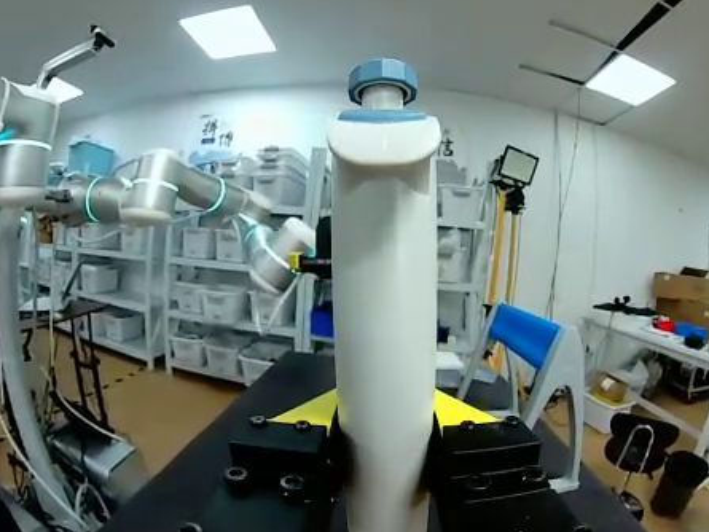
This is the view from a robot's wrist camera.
Question: quick check: the spot at (107, 171) or the spot at (588, 156) closer to cam?
Answer: The spot at (588, 156)

Question: Is the spot at (661, 400) nearer the camera than the spot at (646, 301) is?
Answer: Yes

Question: Any idea how far the spot at (588, 156) is from the spot at (661, 400), in cm?
Answer: Approx. 243 centimetres

Question: Compute the norm of the vector from the spot at (646, 301) to the spot at (163, 360). Report lengths in cm.
Answer: Approx. 473 centimetres

Question: What's the camera depth reading for the spot at (453, 131), in cm?
Answer: Approx. 263 centimetres

Question: Give me the range from the camera to the spot at (163, 360). Report lengths in cm.
Answer: Approx. 265 centimetres

Question: Give me the depth of the spot at (464, 140). Report lengths in cm.
Answer: Approx. 262 centimetres

Question: Can you estimate how far the spot at (464, 140) is from the spot at (453, 131), in cm?
Answer: Approx. 13 centimetres

